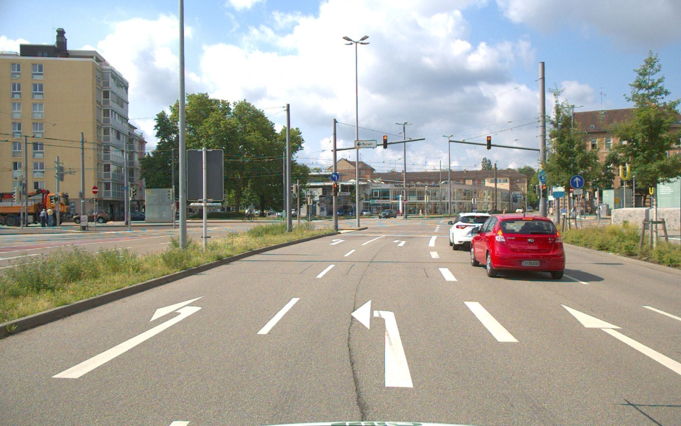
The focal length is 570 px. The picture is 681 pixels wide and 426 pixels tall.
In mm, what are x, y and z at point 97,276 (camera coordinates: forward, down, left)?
(12393, 1375, 5376)

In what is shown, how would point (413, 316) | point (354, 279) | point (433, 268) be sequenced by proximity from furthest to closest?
point (433, 268) → point (354, 279) → point (413, 316)

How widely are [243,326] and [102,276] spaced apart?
20.7 feet

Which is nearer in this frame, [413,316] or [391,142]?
[413,316]

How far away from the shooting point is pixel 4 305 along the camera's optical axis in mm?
8137

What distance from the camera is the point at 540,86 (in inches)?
1494

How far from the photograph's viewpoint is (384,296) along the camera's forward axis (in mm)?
10121

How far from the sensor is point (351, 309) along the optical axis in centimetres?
879

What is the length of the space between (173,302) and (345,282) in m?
4.00

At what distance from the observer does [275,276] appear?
42.4 ft

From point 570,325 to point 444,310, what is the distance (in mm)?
1861

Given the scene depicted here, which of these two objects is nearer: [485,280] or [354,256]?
[485,280]

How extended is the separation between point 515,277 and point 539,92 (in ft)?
90.9

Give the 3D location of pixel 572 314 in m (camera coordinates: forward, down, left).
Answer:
(8.68, 1.51, -3.43)

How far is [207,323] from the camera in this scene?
7.55 meters

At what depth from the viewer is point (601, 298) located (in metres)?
10.3

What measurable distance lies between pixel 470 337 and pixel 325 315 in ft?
7.47

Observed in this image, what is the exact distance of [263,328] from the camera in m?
7.29

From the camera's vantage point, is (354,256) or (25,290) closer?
(25,290)

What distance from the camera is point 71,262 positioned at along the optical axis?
37.5ft

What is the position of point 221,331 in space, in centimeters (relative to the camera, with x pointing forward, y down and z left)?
(715, 145, 155)

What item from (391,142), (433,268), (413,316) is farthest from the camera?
(391,142)

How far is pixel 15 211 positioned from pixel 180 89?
176ft
